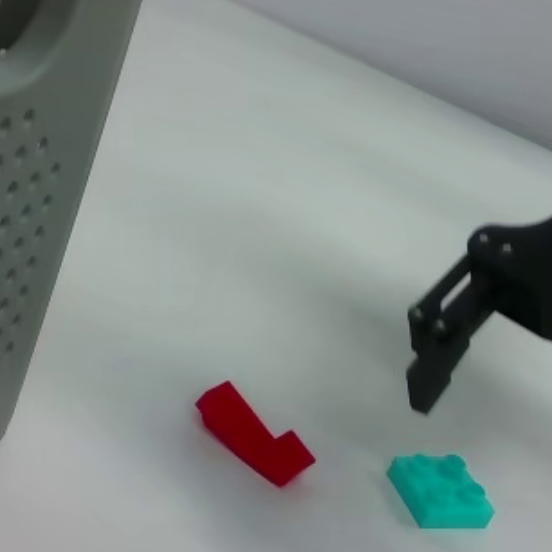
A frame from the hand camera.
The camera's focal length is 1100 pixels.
Can I get the width of the teal block located at [442, 489]? Report lengths in centimetres. Format: JSON

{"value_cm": 3.5}

Estimate how far from the lens the teal block located at [442, 489] is. Report lengths in centimetres. Format: JSON

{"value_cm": 43.0}

Straight-line distance, the teal block located at [442, 489] to the dark-red block located at [253, 433]? Report lengths in centimetres. Format: JSON

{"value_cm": 7.8}

